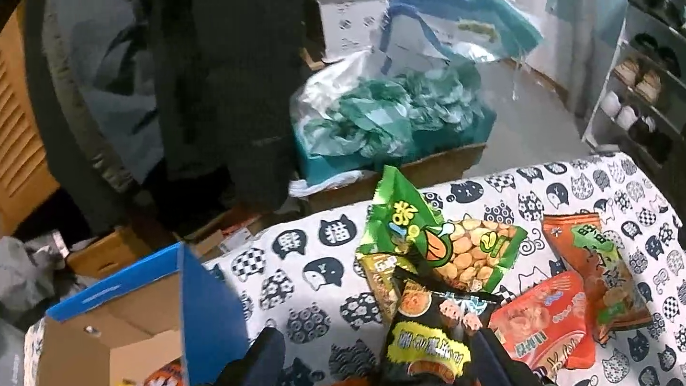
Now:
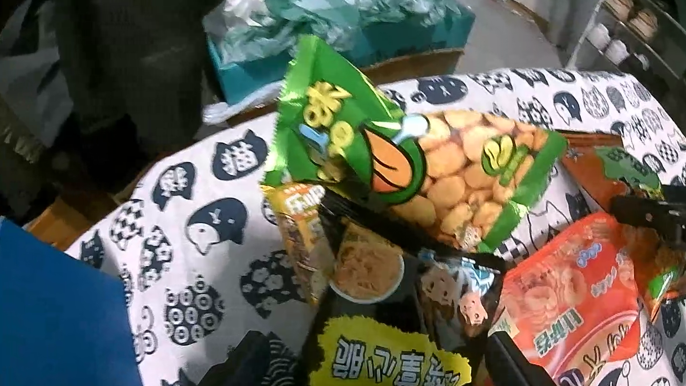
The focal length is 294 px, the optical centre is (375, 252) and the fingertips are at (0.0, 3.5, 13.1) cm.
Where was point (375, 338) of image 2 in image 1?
[417, 331]
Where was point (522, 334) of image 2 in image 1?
[507, 342]
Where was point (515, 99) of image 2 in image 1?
[517, 195]
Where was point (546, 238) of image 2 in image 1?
[529, 289]
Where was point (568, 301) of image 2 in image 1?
[538, 327]
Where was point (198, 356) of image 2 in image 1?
[311, 349]
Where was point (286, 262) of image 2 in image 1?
[369, 299]
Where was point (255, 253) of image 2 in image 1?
[349, 292]
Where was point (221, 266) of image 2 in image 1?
[328, 298]
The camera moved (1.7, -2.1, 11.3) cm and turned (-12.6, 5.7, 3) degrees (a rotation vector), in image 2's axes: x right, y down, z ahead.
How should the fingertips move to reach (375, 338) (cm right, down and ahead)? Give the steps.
Match in image 1: (417, 331)
Lens distortion: small
Without the rotation = (417, 331) rotated by (12.6, -5.7, -3) degrees = (389, 263)
Parallax in y = 263 - 338 = -75 px
Pixels from centre = 263 - 252 = 11 px
Depth = (focal length * move down - pixels from centre * move ahead) / parallax = (294 * (-2.1) - 11 * 11.3) / (-75) = (-617.4 - 124.3) / (-75) = -741.7 / (-75) = 9.9 cm
Right of the camera = (x - centre x) * depth / focal length = (375 - 375) * 9.9 / 294 = 0.0 cm
Down from the camera = (y - centre y) * depth / focal length = (338 - 252) * 9.9 / 294 = 2.9 cm
Offset = (right, down, depth) - fingertips = (0.0, 2.9, 9.9) - (0.0, 3.5, 13.1) = (0.0, -0.6, -3.2) cm
Would the fingertips close on that exact spot? maybe
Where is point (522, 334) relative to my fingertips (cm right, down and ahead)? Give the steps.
Match in image 1: (507, 342)
Lens distortion: large, but it has little effect on this depth
Without the rotation = (507, 342) rotated by (12.6, -5.7, -3) degrees = (471, 267)
Parallax in y = 267 - 334 = -67 px
Pixels from centre = 267 - 252 = 15 px
Depth = (focal length * move down - pixels from centre * move ahead) / parallax = (294 * (-2.1) - 15 * 11.3) / (-67) = (-617.4 - 169.5) / (-67) = -786.9 / (-67) = 11.7 cm
Right of the camera: about 6.6 cm
Down from the camera: about 3.6 cm
Offset = (right, down, depth) - fingertips = (6.6, 3.6, 11.7) - (0.0, 3.5, 13.1) = (6.6, 0.1, -1.4) cm
Would the fingertips close on that exact spot? no
